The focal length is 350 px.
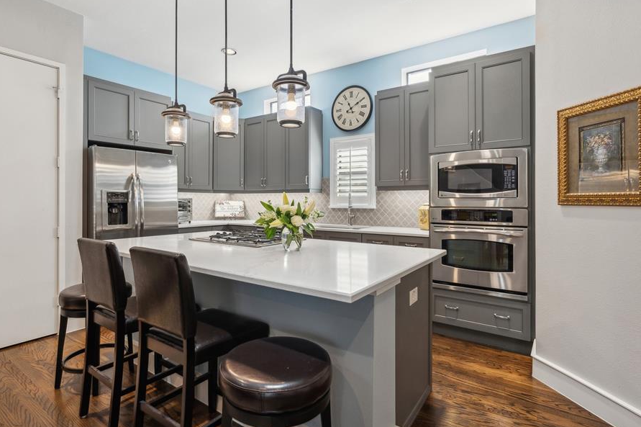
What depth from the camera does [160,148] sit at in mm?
4203

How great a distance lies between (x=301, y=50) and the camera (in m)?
4.21

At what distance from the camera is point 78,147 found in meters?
3.37

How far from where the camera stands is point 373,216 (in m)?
4.53

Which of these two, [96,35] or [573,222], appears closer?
[573,222]

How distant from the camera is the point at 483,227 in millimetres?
3196

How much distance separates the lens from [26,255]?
3.06 meters

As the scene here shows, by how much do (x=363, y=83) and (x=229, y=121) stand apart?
2816mm

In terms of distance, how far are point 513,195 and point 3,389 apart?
4083 mm

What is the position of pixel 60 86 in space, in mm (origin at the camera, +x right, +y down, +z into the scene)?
(-2505, -1225, 3205)

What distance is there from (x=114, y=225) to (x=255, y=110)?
305cm

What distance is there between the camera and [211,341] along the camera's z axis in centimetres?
160

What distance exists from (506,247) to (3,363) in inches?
167

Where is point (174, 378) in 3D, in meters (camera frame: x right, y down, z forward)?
(-0.99, 1.11, 2.35)

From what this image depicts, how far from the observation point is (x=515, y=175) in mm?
3028

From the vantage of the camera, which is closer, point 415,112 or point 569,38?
point 569,38

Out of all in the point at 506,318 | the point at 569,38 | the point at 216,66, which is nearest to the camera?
the point at 569,38

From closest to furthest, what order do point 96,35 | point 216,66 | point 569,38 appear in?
point 569,38, point 96,35, point 216,66

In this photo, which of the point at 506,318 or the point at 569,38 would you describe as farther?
the point at 506,318

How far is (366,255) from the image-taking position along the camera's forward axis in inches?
80.6

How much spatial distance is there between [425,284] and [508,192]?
145 cm

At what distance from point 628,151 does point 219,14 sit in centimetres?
345

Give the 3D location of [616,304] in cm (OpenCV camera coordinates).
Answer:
(170, 52, 208)
